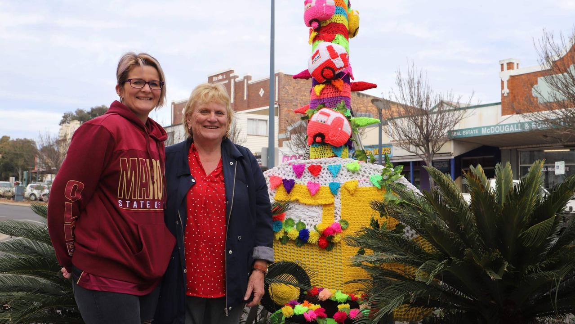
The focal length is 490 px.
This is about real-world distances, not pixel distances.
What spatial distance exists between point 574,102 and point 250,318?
44.0 ft

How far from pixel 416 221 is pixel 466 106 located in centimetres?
1856

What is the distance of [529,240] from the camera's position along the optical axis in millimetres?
3363

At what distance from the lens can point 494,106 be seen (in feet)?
65.9

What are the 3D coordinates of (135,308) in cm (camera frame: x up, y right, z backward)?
(-61, -63, -205)

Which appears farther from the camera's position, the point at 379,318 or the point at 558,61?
the point at 558,61

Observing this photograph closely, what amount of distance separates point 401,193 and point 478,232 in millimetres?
615

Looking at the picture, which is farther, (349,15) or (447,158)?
(447,158)

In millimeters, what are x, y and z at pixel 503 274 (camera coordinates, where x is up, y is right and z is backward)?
(-799, 1535, -3510)

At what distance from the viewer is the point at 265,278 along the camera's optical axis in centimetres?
339

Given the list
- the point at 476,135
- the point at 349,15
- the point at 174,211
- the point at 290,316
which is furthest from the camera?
the point at 476,135

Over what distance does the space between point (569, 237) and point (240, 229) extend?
2588mm

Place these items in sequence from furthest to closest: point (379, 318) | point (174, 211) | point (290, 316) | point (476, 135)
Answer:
point (476, 135) → point (290, 316) → point (379, 318) → point (174, 211)

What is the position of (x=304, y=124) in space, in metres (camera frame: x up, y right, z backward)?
(1.80, 0.82, -23.77)

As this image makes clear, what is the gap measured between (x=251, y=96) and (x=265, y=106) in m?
2.00

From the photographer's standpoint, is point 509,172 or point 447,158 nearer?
point 509,172

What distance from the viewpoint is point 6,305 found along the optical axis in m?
3.34

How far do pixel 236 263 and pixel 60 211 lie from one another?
2.75 feet

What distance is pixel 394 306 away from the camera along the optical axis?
318cm

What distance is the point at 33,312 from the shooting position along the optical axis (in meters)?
3.10

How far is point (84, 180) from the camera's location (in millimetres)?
1972

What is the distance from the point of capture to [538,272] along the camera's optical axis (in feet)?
10.9

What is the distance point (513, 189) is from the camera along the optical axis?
3.67m
